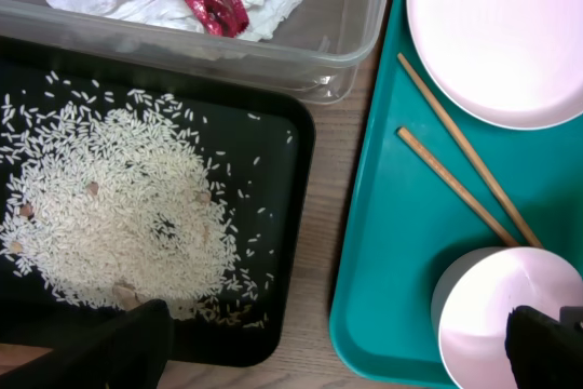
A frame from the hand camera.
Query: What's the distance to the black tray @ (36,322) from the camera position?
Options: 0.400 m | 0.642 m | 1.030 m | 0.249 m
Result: 0.249 m
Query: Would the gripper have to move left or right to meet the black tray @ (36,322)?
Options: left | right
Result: left
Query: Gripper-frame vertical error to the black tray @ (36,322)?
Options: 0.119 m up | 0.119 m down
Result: 0.119 m down
